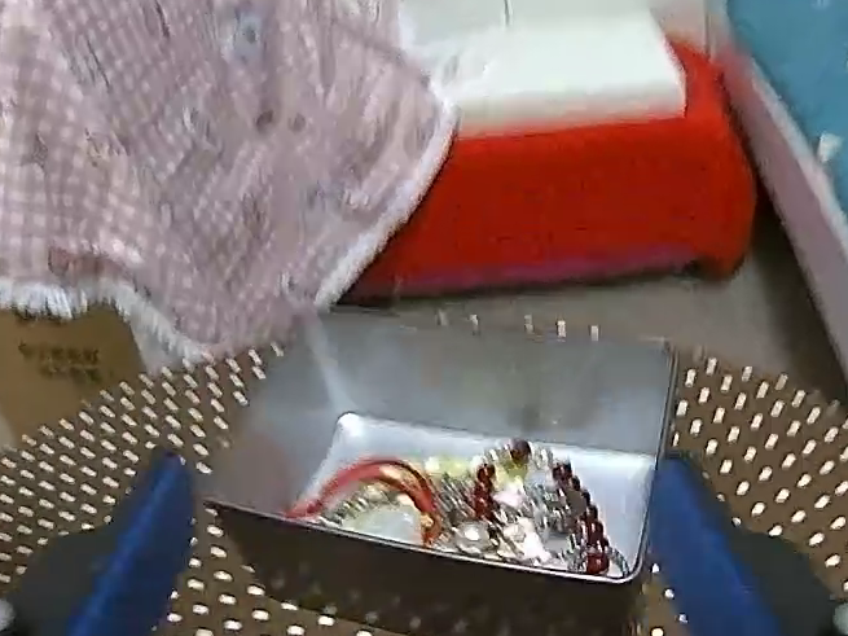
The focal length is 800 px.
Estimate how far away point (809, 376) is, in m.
1.172
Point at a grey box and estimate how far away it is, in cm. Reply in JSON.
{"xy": [359, 386], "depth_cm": 32.8}
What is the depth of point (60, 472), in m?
0.354
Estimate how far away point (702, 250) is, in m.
1.310
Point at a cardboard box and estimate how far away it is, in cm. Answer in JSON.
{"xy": [43, 369], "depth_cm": 107.5}
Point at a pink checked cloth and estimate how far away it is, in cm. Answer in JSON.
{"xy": [150, 93], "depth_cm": 87.9}
